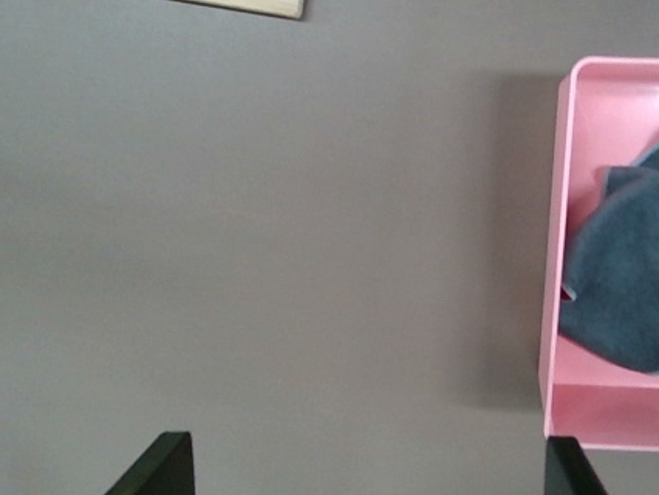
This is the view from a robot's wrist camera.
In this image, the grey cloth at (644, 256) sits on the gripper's right.
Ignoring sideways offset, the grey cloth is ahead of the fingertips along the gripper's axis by 15.0 in.
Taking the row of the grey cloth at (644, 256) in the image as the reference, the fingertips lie below it.
